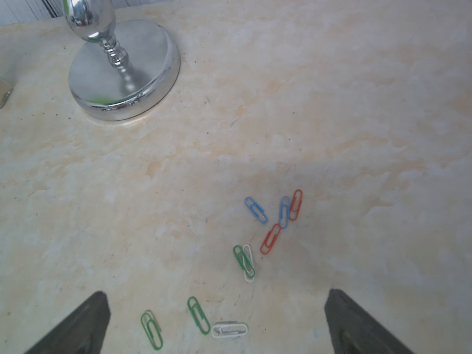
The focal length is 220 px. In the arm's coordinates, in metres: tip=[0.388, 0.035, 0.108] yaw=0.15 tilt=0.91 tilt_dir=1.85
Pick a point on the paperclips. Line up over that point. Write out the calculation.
Paperclips: pixel (246, 262)
Where the gripper would land: (240, 288)
Error right in the picture ~ 0.005 m
Error up in the picture ~ 0.018 m
Picture right, in the arm's axes = (cos(yaw), sin(yaw)) = (cos(0.15), sin(0.15)) = (0.989, 0.149)
Picture up, in the arm's axes = (-sin(yaw), cos(yaw)) = (-0.149, 0.989)
Move = error right * picture right + error up * picture up = 0.005 * (0.989, 0.149) + 0.018 * (-0.149, 0.989) = (0.002, 0.019) m
Goal = tip + move = (0.388, 0.035) + (0.002, 0.019) = (0.390, 0.054) m
Length of the move = sqrt(0.002**2 + 0.019**2) = 0.019 m
Lined up to begin with (within 0.02 m)? 0.019 < 0.02, so yes
